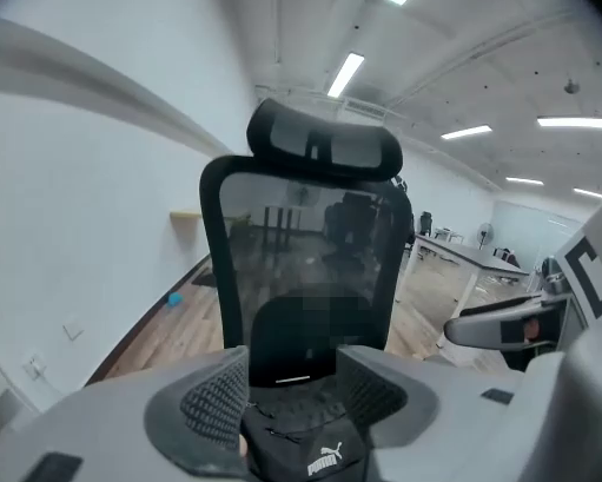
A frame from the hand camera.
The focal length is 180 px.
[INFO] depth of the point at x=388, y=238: 17.4 in
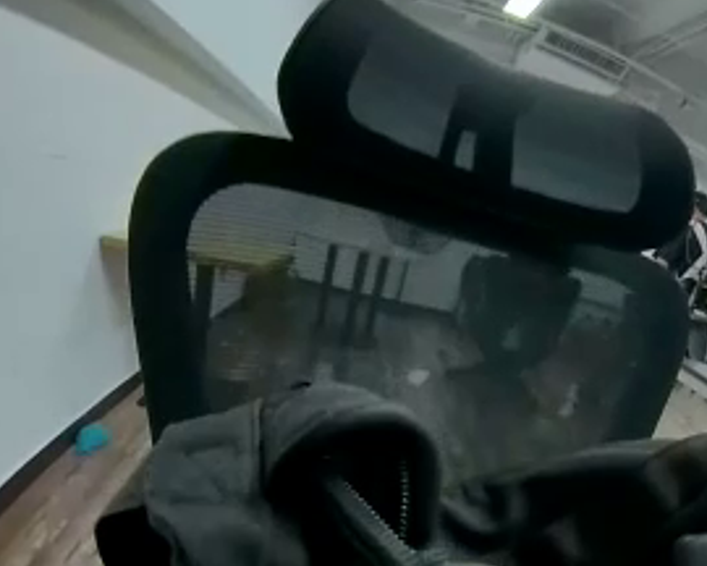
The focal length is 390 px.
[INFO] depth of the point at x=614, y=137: 12.1 in
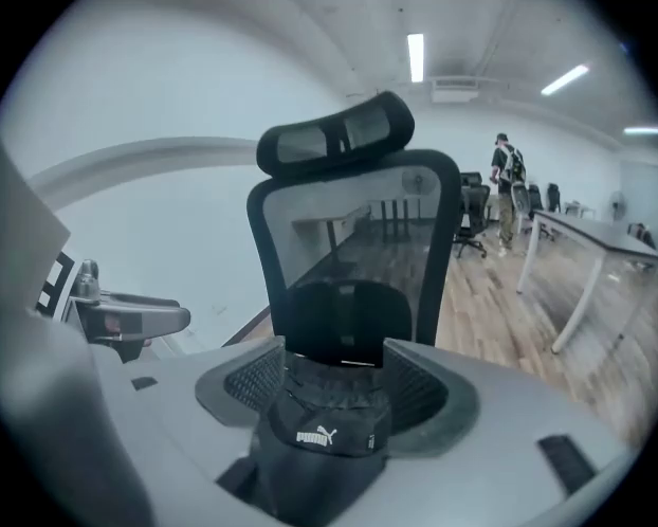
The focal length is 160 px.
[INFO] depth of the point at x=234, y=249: 43.2 in
